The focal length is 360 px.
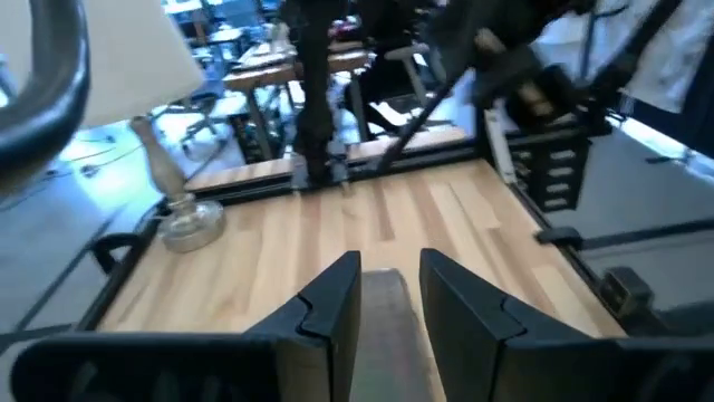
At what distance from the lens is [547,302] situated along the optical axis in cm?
47.2

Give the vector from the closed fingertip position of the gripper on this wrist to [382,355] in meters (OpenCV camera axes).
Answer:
(0.013, 0.140, 0.269)

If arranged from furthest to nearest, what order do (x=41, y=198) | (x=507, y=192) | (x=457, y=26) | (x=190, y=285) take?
1. (x=41, y=198)
2. (x=507, y=192)
3. (x=190, y=285)
4. (x=457, y=26)

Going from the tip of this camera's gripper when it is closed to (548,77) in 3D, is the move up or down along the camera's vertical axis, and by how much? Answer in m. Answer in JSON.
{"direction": "up", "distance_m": 0.129}

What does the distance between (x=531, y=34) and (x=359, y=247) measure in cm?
41.5

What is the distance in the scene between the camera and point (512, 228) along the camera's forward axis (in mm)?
603

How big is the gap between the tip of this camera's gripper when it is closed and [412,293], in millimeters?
428

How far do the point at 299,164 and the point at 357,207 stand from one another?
0.214 m

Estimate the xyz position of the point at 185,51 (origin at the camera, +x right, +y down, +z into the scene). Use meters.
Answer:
(-0.273, -0.239, 0.562)

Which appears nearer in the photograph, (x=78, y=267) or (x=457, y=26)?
(x=457, y=26)

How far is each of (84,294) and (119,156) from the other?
198.9 centimetres

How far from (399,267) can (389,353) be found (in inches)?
7.86

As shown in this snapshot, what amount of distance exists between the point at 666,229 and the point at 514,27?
6.460 ft

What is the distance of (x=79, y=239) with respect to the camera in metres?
2.306

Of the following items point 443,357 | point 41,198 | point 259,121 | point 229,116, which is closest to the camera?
point 443,357

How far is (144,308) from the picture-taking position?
57.8 cm

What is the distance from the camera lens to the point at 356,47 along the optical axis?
6.109 ft

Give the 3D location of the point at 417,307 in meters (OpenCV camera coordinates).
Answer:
(0.080, 0.141, 0.495)

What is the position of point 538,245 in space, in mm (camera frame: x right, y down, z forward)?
(279, 63, 561)

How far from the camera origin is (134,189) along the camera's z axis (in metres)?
2.797

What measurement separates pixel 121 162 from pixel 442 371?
12.840 feet

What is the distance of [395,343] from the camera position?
38.8cm

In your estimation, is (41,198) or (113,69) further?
(41,198)

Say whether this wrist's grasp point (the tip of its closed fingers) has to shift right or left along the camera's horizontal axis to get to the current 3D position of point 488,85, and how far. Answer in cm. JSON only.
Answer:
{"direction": "right", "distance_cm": 9.8}

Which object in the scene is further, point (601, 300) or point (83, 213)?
point (83, 213)

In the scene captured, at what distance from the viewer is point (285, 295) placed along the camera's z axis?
555mm

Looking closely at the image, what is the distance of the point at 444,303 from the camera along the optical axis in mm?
82
